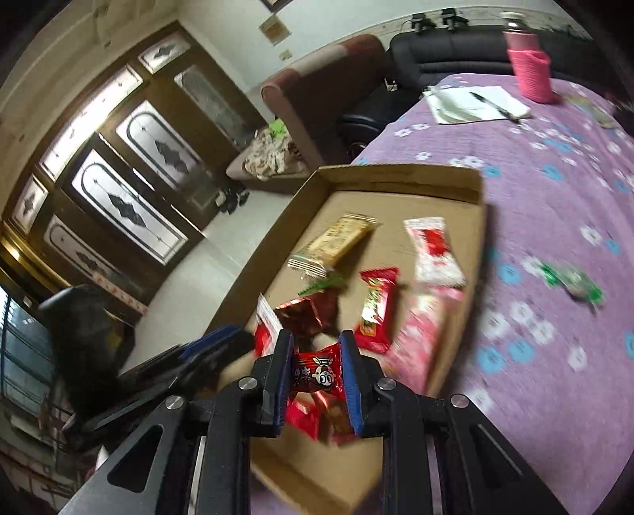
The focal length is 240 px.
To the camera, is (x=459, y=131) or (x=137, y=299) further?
(x=137, y=299)

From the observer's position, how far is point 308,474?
5.52 inches

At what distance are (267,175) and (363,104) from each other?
937 millimetres

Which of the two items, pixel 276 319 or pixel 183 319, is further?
pixel 183 319

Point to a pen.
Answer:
(498, 108)

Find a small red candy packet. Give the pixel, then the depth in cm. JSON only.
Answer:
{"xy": [317, 374], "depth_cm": 10.5}

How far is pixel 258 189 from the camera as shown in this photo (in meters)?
2.447

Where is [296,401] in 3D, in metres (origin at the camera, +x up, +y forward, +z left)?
(-0.095, 0.163, 0.013)

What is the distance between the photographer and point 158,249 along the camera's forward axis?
2460 mm

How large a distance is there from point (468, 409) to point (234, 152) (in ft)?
10.748

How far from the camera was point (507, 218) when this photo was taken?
0.566 feet

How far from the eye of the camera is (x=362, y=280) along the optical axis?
21.7 cm

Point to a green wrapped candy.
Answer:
(574, 283)

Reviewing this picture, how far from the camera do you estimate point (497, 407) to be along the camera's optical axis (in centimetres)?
10.9

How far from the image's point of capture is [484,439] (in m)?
0.045

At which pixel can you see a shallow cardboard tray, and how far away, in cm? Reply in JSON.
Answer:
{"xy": [400, 174], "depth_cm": 23.3}

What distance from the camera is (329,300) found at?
0.676 ft

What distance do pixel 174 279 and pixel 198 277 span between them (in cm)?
59.6

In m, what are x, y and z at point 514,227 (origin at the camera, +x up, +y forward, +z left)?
(0.042, 0.164, -0.185)

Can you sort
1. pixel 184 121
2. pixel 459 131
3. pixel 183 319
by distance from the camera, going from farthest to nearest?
pixel 184 121
pixel 183 319
pixel 459 131

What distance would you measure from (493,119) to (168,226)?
9.770 ft
